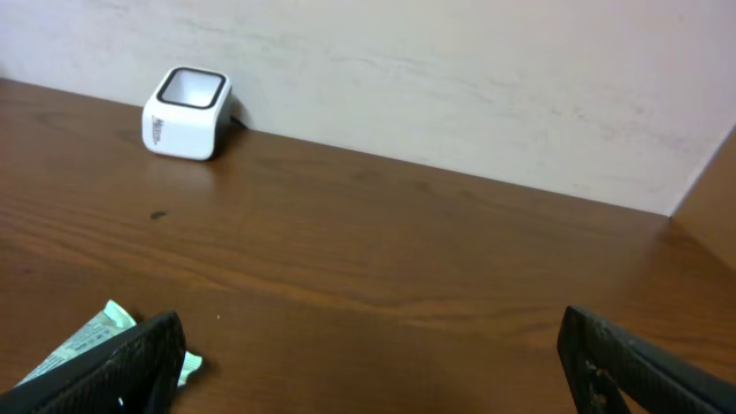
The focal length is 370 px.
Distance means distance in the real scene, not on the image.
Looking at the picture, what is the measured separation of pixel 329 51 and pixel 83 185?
35.4 centimetres

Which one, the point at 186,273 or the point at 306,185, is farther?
the point at 306,185

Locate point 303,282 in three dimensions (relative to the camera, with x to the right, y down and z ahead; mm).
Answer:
(-56, 70, 338)

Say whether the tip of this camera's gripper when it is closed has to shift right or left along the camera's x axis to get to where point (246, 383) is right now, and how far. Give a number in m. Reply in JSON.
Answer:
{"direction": "left", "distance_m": 0.079}

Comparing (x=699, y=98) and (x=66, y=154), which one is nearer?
(x=66, y=154)

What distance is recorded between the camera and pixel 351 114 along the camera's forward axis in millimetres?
588

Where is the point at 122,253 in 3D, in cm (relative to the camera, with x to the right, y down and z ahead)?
(-21.2, 4.2, 32.3)

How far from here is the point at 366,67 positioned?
0.551m

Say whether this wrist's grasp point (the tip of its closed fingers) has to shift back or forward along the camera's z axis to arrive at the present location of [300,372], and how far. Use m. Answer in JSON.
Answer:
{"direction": "forward", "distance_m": 0.168}

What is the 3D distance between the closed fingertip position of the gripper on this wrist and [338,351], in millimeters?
205

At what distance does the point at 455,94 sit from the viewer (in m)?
0.565

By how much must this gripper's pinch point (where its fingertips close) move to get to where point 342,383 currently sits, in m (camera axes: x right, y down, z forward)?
(-0.016, 0.091, 0.167)

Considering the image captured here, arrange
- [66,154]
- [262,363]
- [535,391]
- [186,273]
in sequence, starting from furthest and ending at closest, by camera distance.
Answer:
[66,154]
[186,273]
[535,391]
[262,363]

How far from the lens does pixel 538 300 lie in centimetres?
38.3

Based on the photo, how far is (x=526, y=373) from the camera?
301 millimetres

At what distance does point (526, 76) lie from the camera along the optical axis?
54.6 centimetres

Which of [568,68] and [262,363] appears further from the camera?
[568,68]

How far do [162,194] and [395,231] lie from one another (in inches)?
10.33

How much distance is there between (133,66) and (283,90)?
23.1 centimetres

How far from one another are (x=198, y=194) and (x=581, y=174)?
0.585 meters

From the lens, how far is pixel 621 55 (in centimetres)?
52.6

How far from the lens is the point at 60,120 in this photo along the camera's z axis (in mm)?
506

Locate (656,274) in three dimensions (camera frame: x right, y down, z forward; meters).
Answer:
(0.374, 0.088, 0.475)

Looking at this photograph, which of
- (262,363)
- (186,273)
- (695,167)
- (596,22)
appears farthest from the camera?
(695,167)

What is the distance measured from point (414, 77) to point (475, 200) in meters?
0.204

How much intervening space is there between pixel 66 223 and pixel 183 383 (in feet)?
0.700

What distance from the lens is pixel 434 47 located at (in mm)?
533
